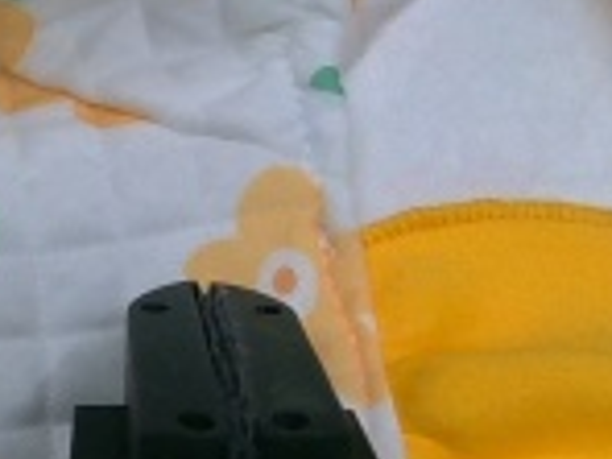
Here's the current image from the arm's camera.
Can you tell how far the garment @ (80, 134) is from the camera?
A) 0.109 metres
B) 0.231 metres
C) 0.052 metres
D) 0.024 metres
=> A)
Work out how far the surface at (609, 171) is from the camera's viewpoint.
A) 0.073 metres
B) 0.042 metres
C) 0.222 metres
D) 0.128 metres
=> D)
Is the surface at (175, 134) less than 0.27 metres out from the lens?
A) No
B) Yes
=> B)
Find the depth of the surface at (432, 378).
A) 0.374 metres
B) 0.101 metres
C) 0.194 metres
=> B)
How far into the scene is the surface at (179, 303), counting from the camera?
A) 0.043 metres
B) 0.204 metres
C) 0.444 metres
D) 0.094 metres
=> D)
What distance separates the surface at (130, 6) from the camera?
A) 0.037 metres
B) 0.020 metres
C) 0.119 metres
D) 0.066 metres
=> C)
